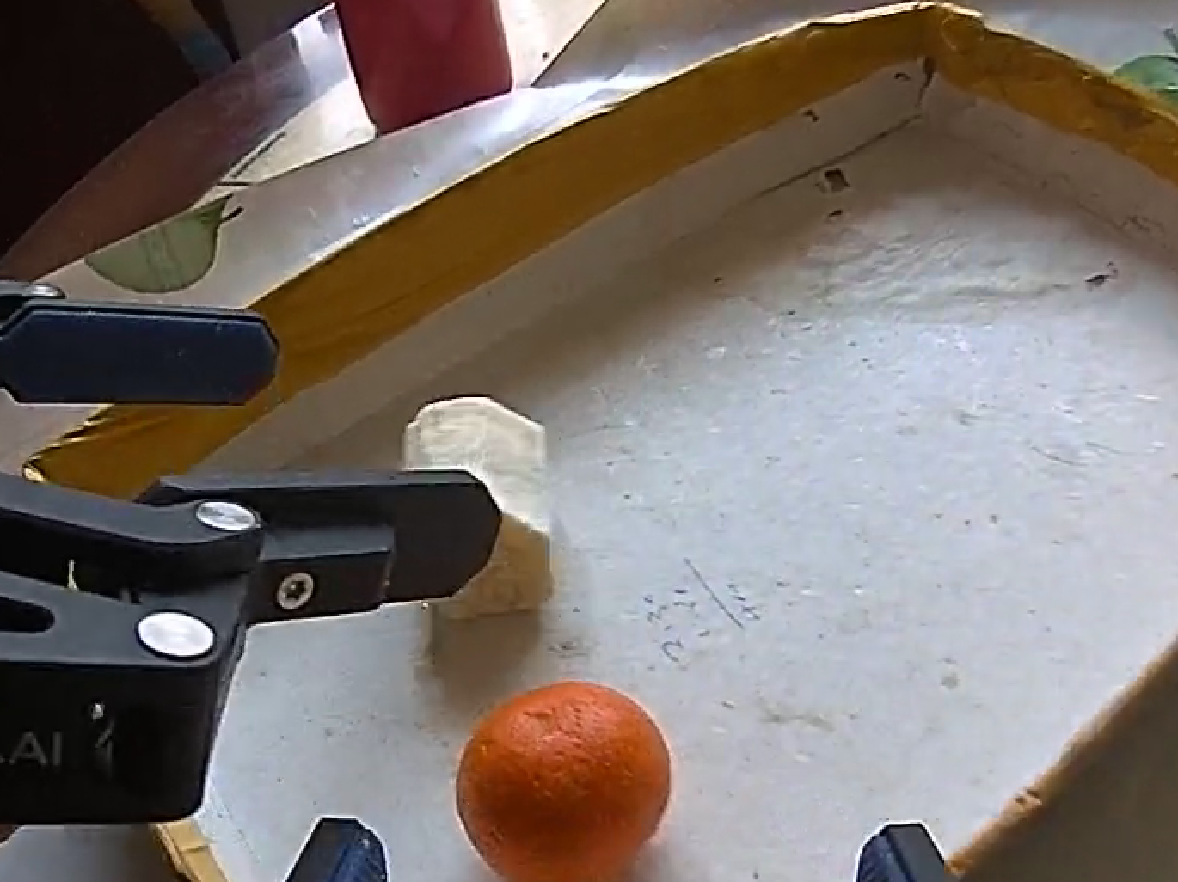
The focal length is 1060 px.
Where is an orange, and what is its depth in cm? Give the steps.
Pixel: (563, 781)
Opposite edges: (456, 787), (669, 787)
Size in the image = 669 - 456 = 213 px
Actual size ≈ 3.4 cm
Depth = focal length * actual size / size in the image = 1060 * 3.4 / 213 = 16.9 cm
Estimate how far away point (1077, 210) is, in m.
0.282
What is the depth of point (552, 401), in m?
0.261
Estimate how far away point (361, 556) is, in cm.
12.1
